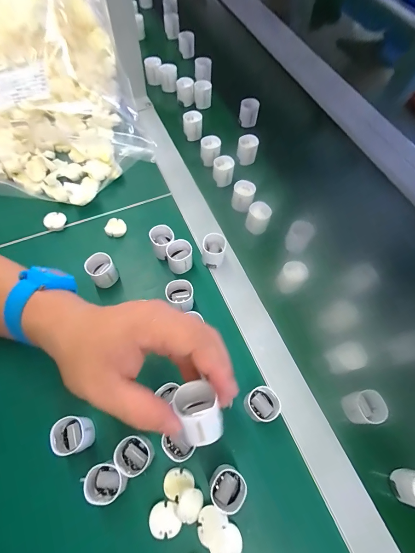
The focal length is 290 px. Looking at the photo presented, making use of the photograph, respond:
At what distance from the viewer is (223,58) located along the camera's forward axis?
3.793 ft

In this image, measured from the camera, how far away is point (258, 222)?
40.1cm

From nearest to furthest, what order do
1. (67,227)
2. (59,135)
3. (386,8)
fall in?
(67,227) < (59,135) < (386,8)

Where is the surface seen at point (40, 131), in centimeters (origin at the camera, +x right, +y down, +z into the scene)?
(-25.6, -22.2, 44.5)

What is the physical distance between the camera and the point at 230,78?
3.832ft

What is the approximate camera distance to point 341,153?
0.84 metres

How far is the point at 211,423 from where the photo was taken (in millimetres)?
200

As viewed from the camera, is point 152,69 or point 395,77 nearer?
point 152,69

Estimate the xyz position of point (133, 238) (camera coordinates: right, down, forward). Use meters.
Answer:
(-0.101, -0.052, 0.400)

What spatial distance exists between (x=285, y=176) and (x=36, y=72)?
73.5cm

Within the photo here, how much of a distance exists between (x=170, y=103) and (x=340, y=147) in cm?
52.8

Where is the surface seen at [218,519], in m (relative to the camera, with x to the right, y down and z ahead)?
(0.010, 0.213, 0.255)

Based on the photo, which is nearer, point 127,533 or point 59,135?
point 127,533

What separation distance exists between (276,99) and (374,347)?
2.798ft

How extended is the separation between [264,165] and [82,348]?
91.4 cm

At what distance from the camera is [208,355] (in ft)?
0.60

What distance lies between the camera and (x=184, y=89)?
20.41 inches

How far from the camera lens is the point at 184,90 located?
1.704 ft

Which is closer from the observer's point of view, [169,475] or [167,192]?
[169,475]

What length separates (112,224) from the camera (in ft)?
1.29

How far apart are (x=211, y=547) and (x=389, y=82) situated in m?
1.13

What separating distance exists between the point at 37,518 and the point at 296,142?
0.98 metres

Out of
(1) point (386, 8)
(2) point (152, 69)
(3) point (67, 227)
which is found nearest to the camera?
(3) point (67, 227)
